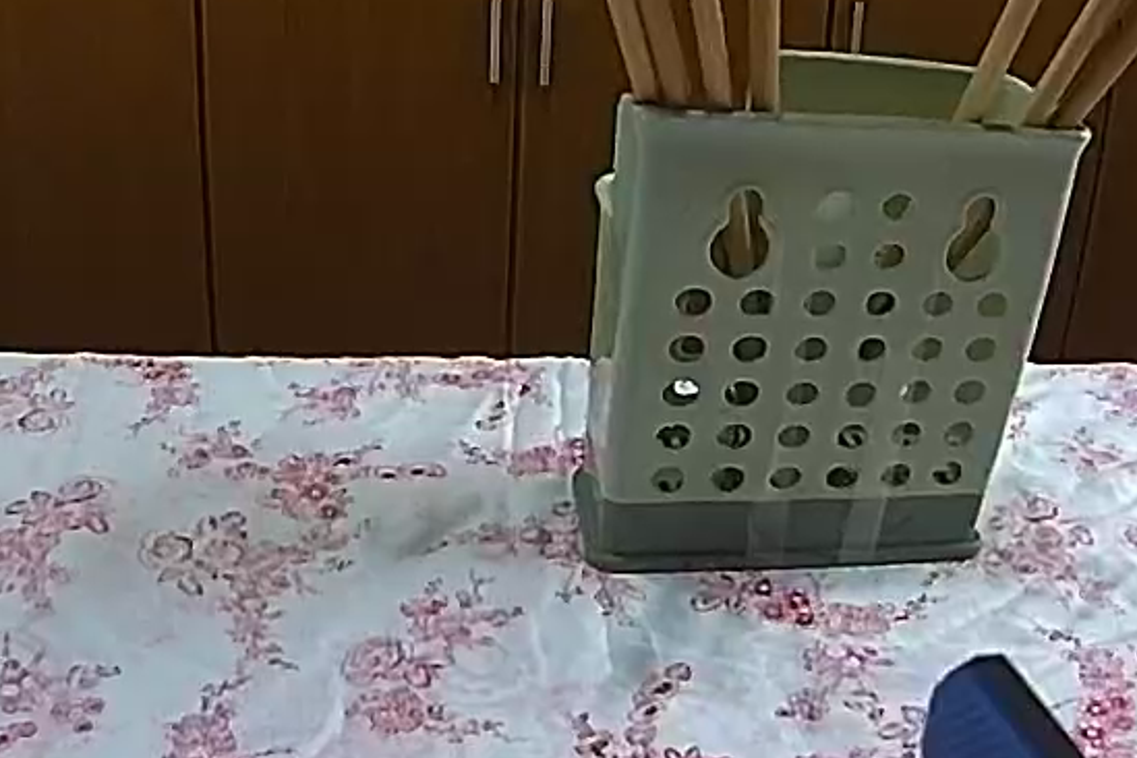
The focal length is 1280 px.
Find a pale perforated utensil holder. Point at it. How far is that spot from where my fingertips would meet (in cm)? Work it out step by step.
Where the fingertips would meet: pixel (403, 659), depth ≈ 13.1 cm
Pale perforated utensil holder: pixel (810, 400), depth ≈ 34.8 cm
Ahead = object depth - fingertip depth = 34.8 - 13.1 = 21.7 cm
Right of the fingertips ≈ 11.5 cm
Down from the fingertips ≈ -1.4 cm
Total distance = sqrt(ahead^2 + right^2 + down^2) = sqrt(21.7^2 + 11.5^2 + (-1.4)^2) = 24.6 cm
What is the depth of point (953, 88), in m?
0.351
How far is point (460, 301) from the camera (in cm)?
159.2
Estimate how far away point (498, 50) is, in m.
1.459
